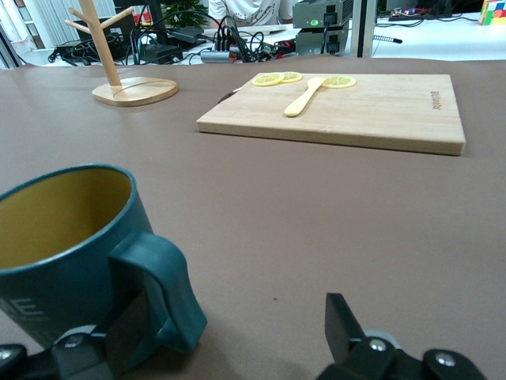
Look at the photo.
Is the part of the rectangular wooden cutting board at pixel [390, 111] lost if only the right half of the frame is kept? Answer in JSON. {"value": "no"}
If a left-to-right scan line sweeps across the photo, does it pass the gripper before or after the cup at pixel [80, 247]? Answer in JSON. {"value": "after"}
